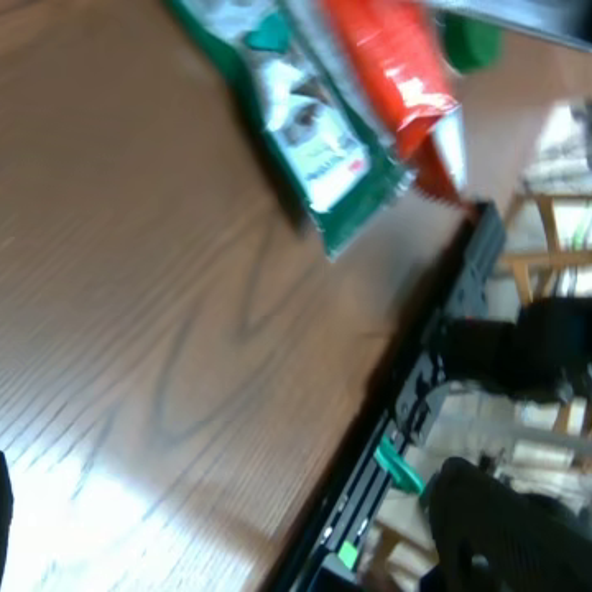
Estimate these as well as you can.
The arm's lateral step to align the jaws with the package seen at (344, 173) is 3 inches to the right.
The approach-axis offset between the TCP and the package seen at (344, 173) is 13 inches.
